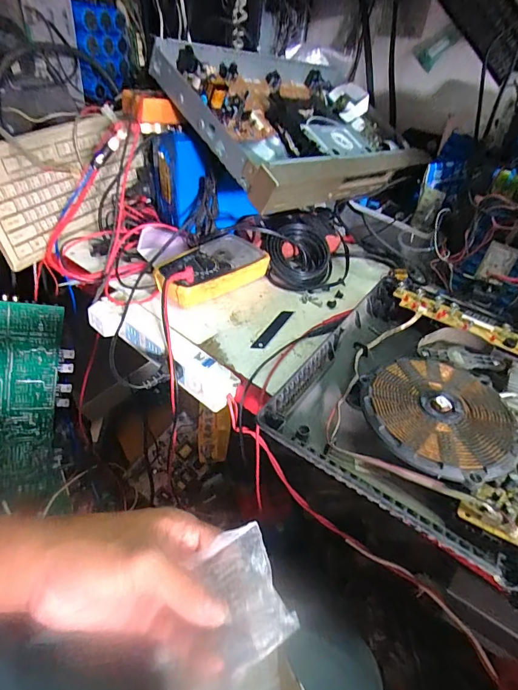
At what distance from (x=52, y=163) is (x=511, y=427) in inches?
26.01

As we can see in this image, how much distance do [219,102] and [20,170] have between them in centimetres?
28.8

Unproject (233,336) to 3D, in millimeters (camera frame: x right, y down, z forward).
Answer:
(-32, -11, 506)

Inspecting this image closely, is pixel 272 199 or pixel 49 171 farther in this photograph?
pixel 49 171

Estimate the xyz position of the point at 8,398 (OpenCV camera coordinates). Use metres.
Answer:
(-0.417, 0.089, 0.655)

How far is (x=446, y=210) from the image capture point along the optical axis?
1.896 feet

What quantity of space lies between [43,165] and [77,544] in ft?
1.719

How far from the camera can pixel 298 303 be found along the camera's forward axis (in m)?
0.576

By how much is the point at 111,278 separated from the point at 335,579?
0.621 meters

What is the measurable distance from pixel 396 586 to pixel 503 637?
0.167 meters

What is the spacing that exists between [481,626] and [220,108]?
2.480ft

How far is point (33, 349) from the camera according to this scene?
2.129ft

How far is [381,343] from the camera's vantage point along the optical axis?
497 millimetres

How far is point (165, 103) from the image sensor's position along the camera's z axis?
1.787ft

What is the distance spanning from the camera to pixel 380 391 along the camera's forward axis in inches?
15.21

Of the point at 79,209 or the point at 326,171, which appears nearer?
the point at 326,171

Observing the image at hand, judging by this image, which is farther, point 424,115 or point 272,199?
point 424,115

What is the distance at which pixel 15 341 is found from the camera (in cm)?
63.4

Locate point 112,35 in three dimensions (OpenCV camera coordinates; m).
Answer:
(-0.288, -0.609, 0.773)

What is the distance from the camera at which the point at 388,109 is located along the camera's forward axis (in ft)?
2.424

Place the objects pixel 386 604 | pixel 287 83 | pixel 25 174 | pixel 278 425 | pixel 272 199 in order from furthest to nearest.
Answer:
pixel 287 83 → pixel 386 604 → pixel 25 174 → pixel 272 199 → pixel 278 425

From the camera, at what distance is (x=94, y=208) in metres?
0.645

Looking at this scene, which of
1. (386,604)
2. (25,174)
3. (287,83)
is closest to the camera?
(25,174)
